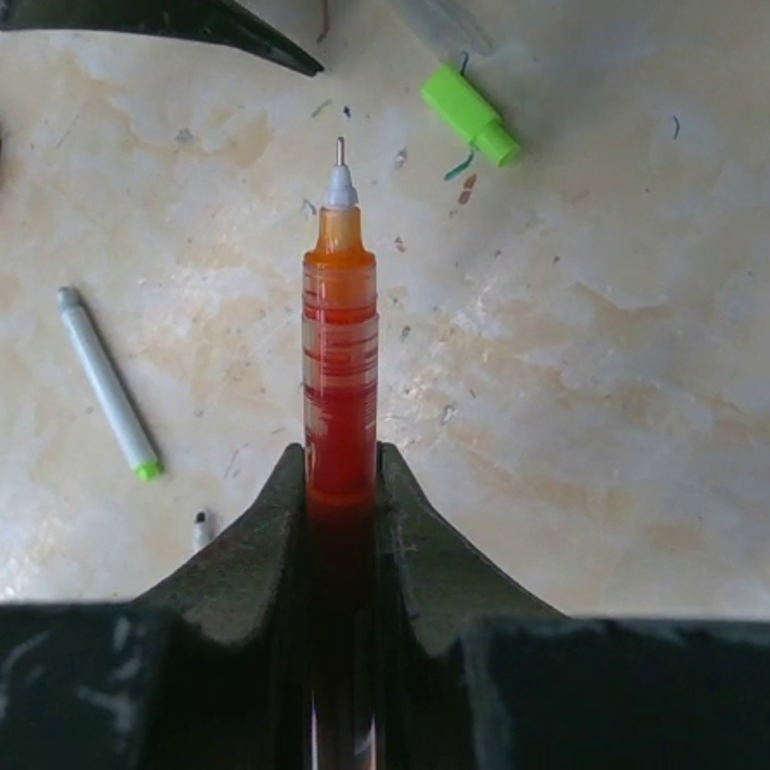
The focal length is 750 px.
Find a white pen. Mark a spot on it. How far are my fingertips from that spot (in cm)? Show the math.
Where the fingertips would meet: at (349, 462), depth: about 14.9 cm
White pen: at (101, 371), depth: about 28.3 cm
Ahead = object depth - fingertip depth = 28.3 - 14.9 = 13.4 cm
Right of the fingertips: about -9.7 cm
Down from the fingertips: about -1.6 cm
Straight-line distance = sqrt(ahead^2 + right^2 + down^2) = sqrt(13.4^2 + (-9.7)^2 + (-1.6)^2) = 16.6 cm
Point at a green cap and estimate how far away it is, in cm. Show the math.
Position in the image: (448, 92)
Opposite edges: (432, 77), (514, 159)
Apparent size = sqrt((514 - 432)^2 + (159 - 77)^2) = 116 px
True size: about 3.6 cm
Depth = focal length * true size / apparent size = 750 * 3.6 / 116 = 23.3 cm
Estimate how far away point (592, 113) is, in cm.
22.3
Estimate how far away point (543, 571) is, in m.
0.231
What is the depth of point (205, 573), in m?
0.085
